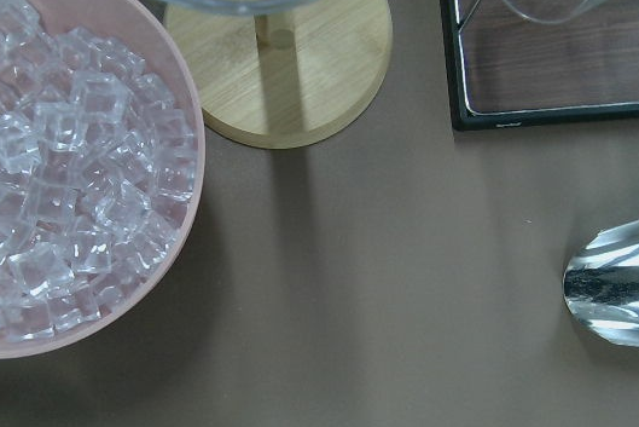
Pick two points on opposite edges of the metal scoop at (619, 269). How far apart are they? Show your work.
Real size: about 7.5 cm
Edge pixels: (619, 225), (619, 344)
Size in the image = 344 - 225 = 119 px
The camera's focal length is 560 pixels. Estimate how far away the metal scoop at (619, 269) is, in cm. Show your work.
Distance from the camera = focal length * real size / size in the image = 560 * 7.5 / 119 = 35.3 cm
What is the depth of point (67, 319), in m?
0.300
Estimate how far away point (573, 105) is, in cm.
36.8
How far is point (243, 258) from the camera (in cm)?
36.8
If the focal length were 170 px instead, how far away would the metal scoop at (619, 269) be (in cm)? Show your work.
Distance from the camera = focal length * real size / size in the image = 170 * 7.5 / 119 = 10.7 cm
